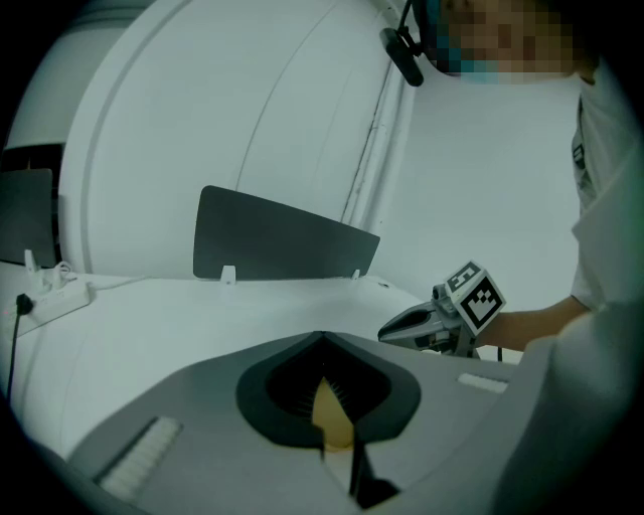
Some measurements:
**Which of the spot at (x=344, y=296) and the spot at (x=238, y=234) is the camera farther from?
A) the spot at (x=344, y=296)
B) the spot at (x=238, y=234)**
A

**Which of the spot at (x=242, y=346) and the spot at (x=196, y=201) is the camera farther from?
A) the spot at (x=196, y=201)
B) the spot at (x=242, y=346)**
A

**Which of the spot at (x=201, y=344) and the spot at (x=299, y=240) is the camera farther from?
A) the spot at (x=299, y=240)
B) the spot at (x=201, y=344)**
A

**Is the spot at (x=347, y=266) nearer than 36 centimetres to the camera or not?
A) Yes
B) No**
B

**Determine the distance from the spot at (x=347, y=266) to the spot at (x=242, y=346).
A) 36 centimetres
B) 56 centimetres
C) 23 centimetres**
B

